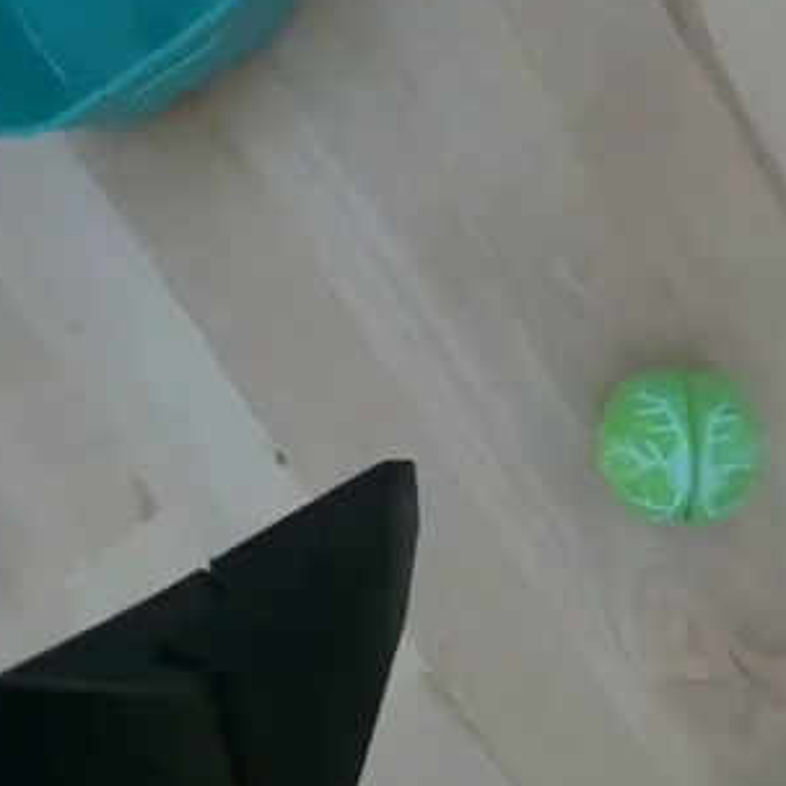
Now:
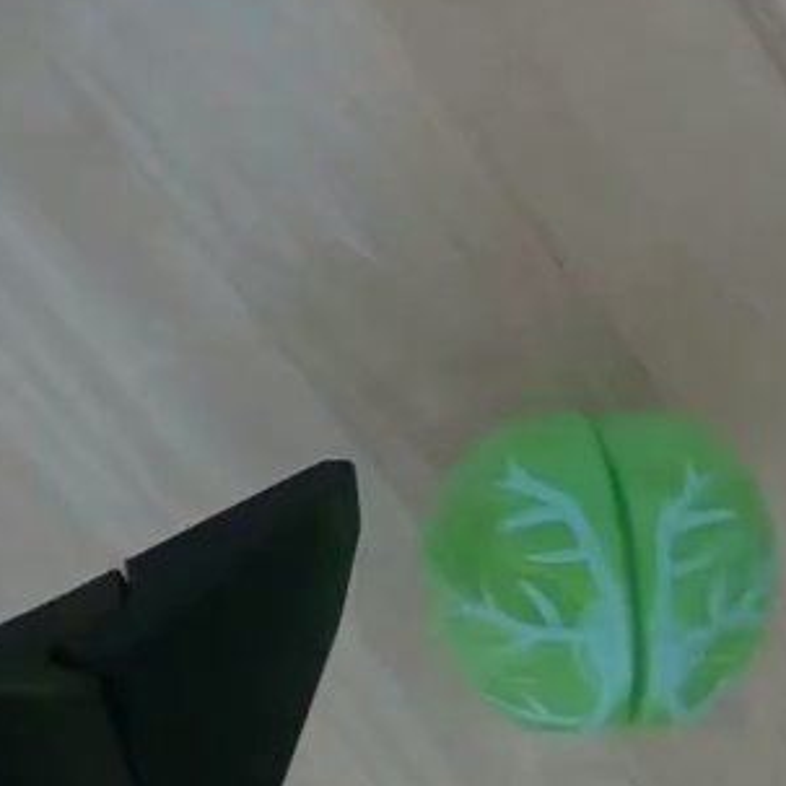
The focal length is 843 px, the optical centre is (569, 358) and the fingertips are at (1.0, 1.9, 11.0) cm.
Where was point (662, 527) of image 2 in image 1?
[709, 420]
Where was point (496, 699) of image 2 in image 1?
[627, 494]
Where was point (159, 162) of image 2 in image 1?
[475, 230]
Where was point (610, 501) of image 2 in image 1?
[686, 407]
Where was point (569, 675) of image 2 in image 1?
[662, 483]
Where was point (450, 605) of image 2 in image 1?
[611, 447]
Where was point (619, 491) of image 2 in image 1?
[690, 403]
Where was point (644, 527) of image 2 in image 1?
[701, 419]
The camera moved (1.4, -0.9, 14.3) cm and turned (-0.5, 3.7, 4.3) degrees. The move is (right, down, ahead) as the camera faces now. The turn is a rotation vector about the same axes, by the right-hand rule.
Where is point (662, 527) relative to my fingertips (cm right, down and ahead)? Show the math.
Same point in image 1: (709, 420)
Lens distortion: small
With the camera's turn undone = (709, 420) rotated by (0.5, -3.7, -4.3) degrees = (657, 404)
Shift in y = 404 - 527 = -123 px
Pixels from centre = 404 - 358 = 46 px
Depth = (focal length * move down - pixels from centre * move ahead) / shift = (843 * (-0.9) - 46 * 14.3) / (-123) = (-758.7 - 657.8) / (-123) = -1416.5 / (-123) = 11.5 cm
Right of the camera = (x - centre x) * depth / focal length = (662 - 569) * 11.5 / 843 = 1.3 cm
Down from the camera = (y - centre y) * depth / focal length = (527 - 358) * 11.5 / 843 = 2.3 cm
From the fingertips = (right, down, depth) - fingertips = (1.3, 2.3, 11.5) - (1.0, 1.9, 11.0) = (0.3, 0.4, 0.5) cm
Would the fingertips close on that exact spot? yes
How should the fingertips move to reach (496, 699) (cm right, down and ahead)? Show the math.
Same point in image 1: (627, 494)
Lens distortion: small
With the camera's turn undone = (627, 494) rotated by (0.5, -3.7, -4.3) degrees = (582, 483)
Shift in y = 483 - 699 = -216 px
Pixels from centre = 483 - 358 = 125 px
Depth = (focal length * move down - pixels from centre * move ahead) / shift = (843 * (-0.9) - 125 * 14.3) / (-216) = (-758.7 - 1787.5) / (-216) = -2546.2 / (-216) = 11.8 cm
Right of the camera = (x - centre x) * depth / focal length = (496 - 569) * 11.8 / 843 = -1.0 cm
Down from the camera = (y - centre y) * depth / focal length = (699 - 358) * 11.8 / 843 = 4.8 cm
From the fingertips = (right, down, depth) - fingertips = (-1.0, 4.8, 11.8) - (1.0, 1.9, 11.0) = (-2.0, 2.9, 0.8) cm
Would the fingertips close on that exact spot? no
